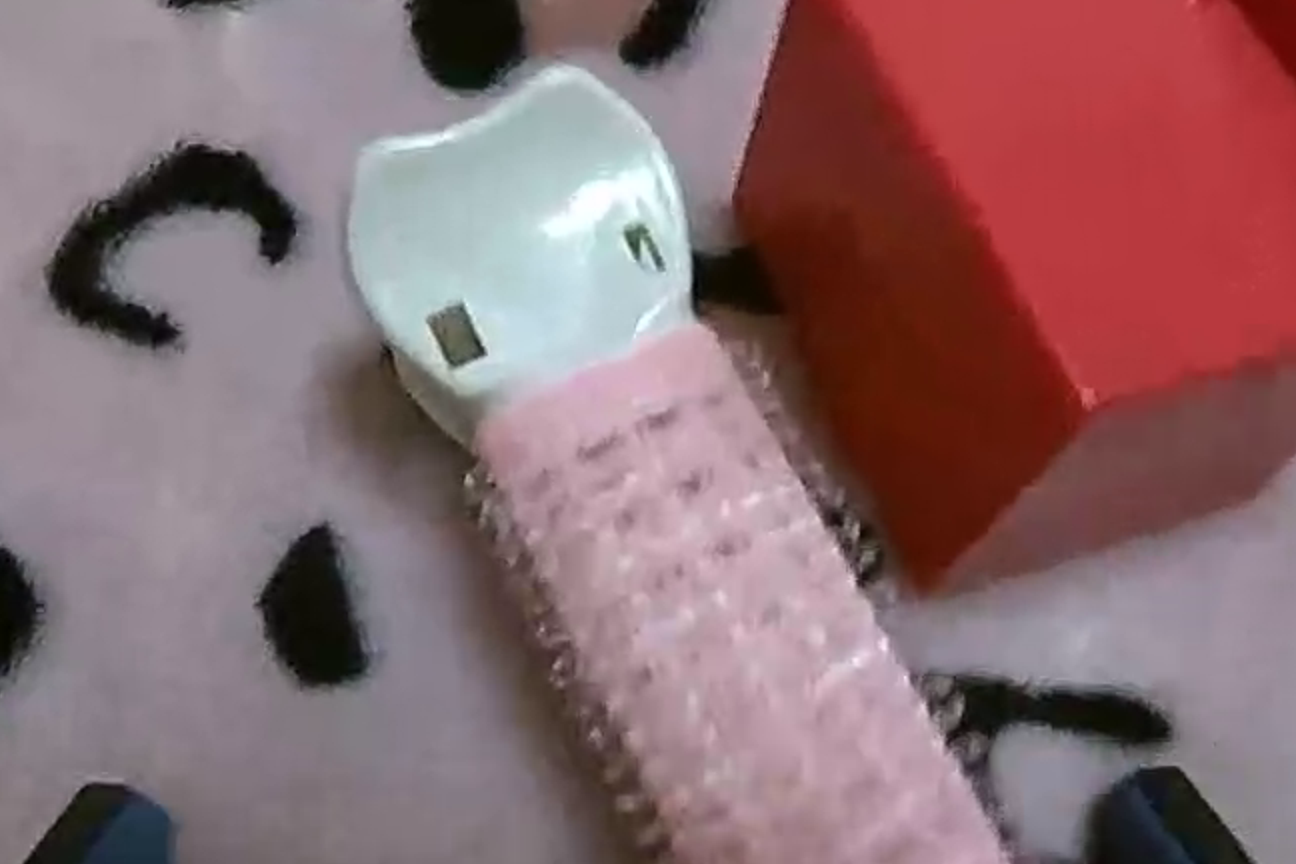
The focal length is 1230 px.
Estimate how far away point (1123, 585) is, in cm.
11.2
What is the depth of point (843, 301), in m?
0.108
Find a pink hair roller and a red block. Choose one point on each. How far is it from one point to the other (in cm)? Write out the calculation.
Pink hair roller: pixel (729, 675), depth ≈ 8.5 cm
Red block: pixel (1073, 205), depth ≈ 8.7 cm
Offset across the image ≈ 4.3 cm
Depth offset = 8.7 - 8.5 = 0.2 cm
Distance = √(offset across the image² + depth offset²) = √(4.3² + 0.2²) = 4.3 cm
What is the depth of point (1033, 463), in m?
0.089
